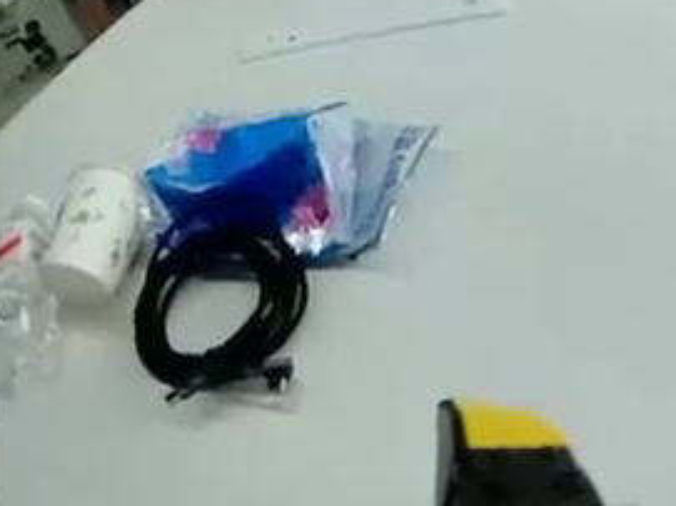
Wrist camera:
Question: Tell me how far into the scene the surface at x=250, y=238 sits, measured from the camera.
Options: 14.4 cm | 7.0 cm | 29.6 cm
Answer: 29.6 cm

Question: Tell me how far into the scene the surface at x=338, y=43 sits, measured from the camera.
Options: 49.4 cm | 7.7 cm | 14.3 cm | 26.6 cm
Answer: 49.4 cm

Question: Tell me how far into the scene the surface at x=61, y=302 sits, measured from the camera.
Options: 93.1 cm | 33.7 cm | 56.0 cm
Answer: 33.7 cm

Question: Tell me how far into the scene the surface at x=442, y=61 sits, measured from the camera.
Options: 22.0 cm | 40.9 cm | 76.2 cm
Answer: 40.9 cm

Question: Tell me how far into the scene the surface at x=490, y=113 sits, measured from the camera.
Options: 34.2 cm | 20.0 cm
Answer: 34.2 cm

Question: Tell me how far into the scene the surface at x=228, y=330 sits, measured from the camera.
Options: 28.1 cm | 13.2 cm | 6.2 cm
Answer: 28.1 cm

